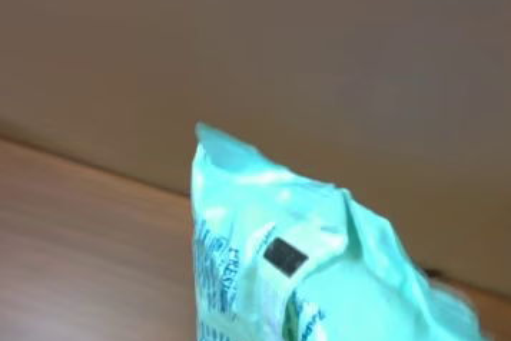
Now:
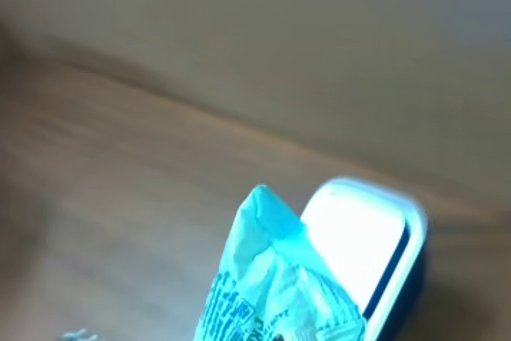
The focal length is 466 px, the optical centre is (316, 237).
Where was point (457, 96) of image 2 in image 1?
[361, 187]
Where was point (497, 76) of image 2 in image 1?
[396, 178]
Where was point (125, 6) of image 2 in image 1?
out of view
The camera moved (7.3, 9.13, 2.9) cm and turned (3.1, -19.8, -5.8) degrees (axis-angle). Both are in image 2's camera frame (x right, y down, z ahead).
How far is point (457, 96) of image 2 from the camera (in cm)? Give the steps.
In image 1: (361, 187)
Lens distortion: small
Without the rotation = (361, 187) rotated by (-3.1, 19.8, 5.8) degrees = (540, 223)
Parallax in y = 223 - 96 = 127 px
Pixels from centre = 223 - 237 = -14 px
Depth = (focal length * move down - pixels from centre * move ahead) / parallax = (466 * 9.13 - (-14) * 2.9) / 127 = (4254.58 - (-40.6)) / 127 = 4295.18 / 127 = 33.8 cm
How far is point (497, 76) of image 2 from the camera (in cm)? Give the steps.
In image 1: (396, 178)
Lens distortion: small
Without the rotation = (396, 178) rotated by (-3.1, 19.8, 5.8) degrees = (584, 216)
Parallax in y = 216 - 76 = 140 px
Pixels from centre = 216 - 237 = -21 px
Depth = (focal length * move down - pixels from centre * move ahead) / parallax = (466 * 9.13 - (-21) * 2.9) / 140 = (4254.58 - (-60.9)) / 140 = 4315.48 / 140 = 30.8 cm
